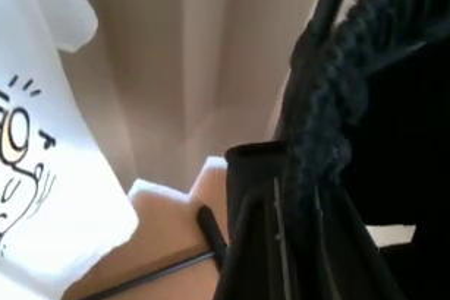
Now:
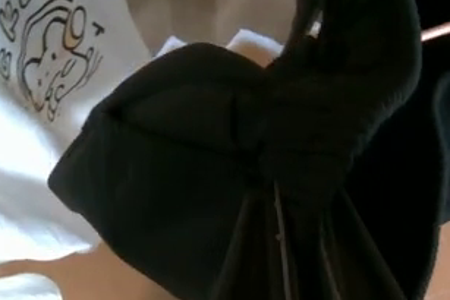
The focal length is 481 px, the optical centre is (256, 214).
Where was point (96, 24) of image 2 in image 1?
[43, 133]
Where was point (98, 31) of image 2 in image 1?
[48, 143]
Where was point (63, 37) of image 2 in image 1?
out of view
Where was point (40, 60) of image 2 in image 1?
out of view
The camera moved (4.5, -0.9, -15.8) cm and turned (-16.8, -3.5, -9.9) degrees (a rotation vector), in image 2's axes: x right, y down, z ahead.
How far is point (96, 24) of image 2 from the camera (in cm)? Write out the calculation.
In image 1: (43, 133)
Lens distortion: small
Without the rotation = (43, 133) rotated by (16.8, 3.5, 9.9) degrees = (87, -57)
Parallax in y = -57 - 24 = -81 px
Pixels from centre = -57 - 214 = -271 px
Depth = (focal length * move down - pixels from centre * move ahead) / parallax = (481 * (-0.9) - (-271) * (-15.8)) / (-81) = (-432.9 - 4281.8) / (-81) = -4714.7 / (-81) = 58.2 cm
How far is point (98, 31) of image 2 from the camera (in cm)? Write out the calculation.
In image 1: (48, 143)
Lens distortion: small
Without the rotation = (48, 143) rotated by (16.8, 3.5, 9.9) degrees = (92, -44)
Parallax in y = -44 - 31 = -75 px
Pixels from centre = -44 - 214 = -258 px
Depth = (focal length * move down - pixels from centre * move ahead) / parallax = (481 * (-0.9) - (-258) * (-15.8)) / (-75) = (-432.9 - 4076.4) / (-75) = -4509.3 / (-75) = 60.1 cm
